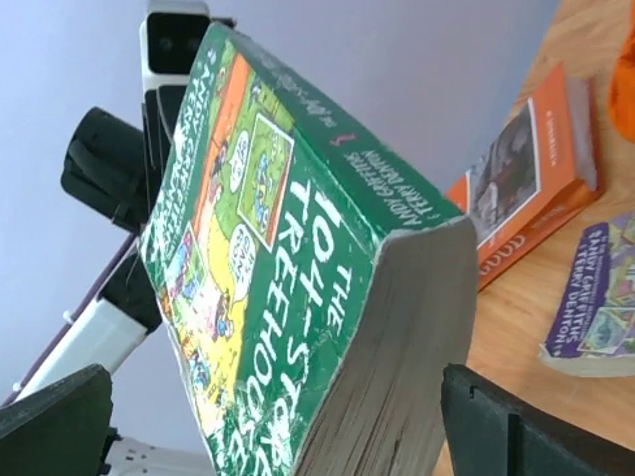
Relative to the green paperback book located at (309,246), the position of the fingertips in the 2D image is lower.
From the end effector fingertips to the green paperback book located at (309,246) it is 4 centimeters.
